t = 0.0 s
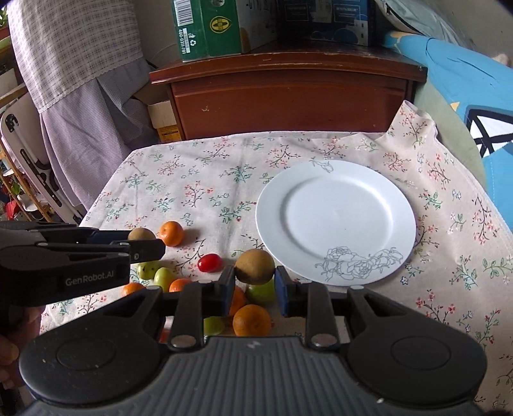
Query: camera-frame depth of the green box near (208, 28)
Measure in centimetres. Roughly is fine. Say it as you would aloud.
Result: twenty-nine centimetres
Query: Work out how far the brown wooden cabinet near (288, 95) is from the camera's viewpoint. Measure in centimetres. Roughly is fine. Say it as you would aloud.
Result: thirty-eight centimetres
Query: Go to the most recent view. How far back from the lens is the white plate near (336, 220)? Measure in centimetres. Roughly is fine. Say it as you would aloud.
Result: twenty-nine centimetres
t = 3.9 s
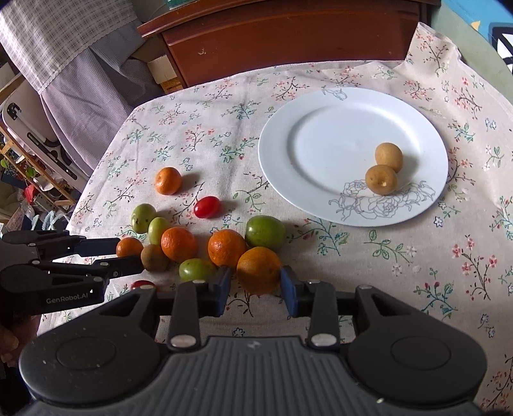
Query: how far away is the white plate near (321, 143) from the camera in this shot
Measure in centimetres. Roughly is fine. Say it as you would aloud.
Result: twenty-four centimetres
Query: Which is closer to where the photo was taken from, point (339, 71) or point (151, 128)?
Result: point (339, 71)
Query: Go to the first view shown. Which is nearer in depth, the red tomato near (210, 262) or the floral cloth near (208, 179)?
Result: the red tomato
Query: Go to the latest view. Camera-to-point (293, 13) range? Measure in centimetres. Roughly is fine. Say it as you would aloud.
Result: twenty-six centimetres
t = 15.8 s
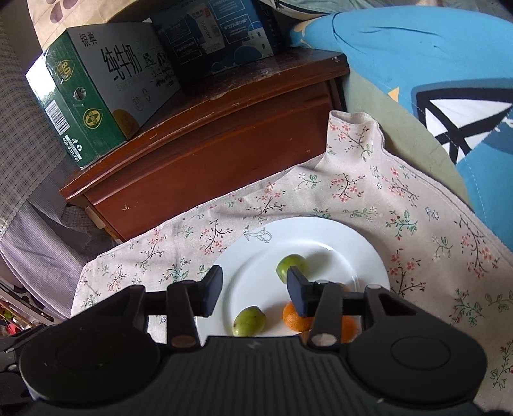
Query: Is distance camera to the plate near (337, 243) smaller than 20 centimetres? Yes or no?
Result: no
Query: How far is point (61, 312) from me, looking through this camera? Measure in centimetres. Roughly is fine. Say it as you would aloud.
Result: fifty-one centimetres
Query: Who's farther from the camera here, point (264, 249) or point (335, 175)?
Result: point (335, 175)
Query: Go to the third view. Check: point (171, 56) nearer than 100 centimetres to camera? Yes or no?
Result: yes
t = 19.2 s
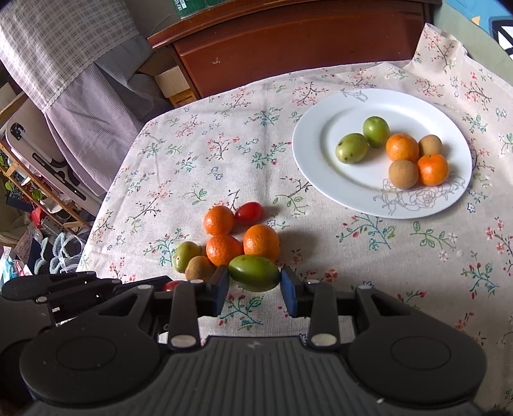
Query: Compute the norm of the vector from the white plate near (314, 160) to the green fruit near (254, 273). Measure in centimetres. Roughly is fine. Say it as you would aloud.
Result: fifteen centimetres
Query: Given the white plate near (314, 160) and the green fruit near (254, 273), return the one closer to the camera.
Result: the green fruit
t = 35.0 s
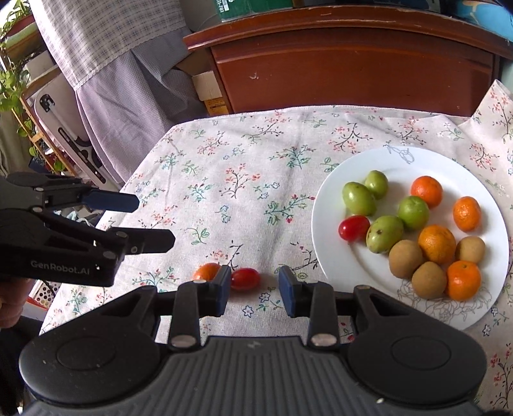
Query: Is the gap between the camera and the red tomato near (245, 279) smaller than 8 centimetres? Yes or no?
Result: no
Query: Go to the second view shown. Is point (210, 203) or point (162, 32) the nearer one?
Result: point (210, 203)
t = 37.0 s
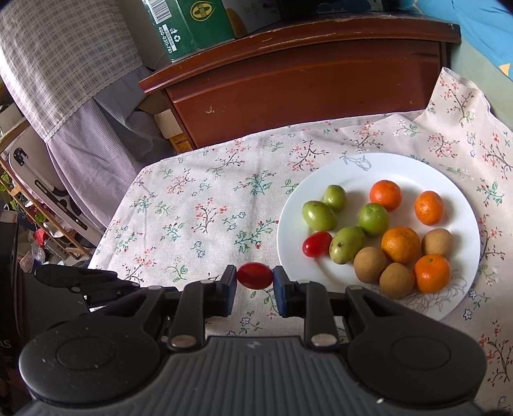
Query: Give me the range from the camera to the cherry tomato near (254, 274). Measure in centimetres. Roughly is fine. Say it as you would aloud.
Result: thirteen centimetres
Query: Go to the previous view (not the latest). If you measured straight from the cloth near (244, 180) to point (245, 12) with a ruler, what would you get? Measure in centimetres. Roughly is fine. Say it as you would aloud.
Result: twenty-four centimetres
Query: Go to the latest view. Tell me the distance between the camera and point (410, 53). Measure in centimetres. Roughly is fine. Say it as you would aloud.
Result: twenty-two centimetres
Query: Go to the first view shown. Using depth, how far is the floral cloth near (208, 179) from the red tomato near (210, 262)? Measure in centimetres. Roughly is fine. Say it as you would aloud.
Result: seventeen centimetres
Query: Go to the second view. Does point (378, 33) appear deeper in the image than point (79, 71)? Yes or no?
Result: no
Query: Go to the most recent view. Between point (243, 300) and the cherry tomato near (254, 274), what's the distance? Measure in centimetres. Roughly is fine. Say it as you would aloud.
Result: nine centimetres
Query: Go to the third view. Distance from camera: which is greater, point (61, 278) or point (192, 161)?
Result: point (61, 278)
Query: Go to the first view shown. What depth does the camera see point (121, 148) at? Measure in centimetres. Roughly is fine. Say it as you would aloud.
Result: fifty-six centimetres
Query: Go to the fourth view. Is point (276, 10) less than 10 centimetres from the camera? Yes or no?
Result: no
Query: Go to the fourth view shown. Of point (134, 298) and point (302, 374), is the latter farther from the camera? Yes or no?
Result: no
